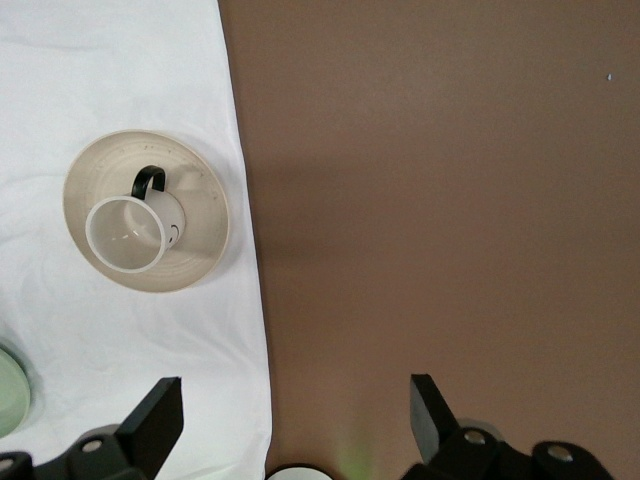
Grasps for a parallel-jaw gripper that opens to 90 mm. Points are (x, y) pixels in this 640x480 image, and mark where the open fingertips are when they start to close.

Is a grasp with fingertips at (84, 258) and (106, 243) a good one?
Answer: Yes

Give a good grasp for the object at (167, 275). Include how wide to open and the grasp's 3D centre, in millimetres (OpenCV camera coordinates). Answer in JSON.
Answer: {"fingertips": [[76, 251], [113, 246]], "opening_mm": 58, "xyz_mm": [-332, 10, 560]}

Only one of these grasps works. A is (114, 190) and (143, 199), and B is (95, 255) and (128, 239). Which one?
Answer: B

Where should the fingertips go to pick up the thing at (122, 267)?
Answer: [[113, 186], [127, 209]]

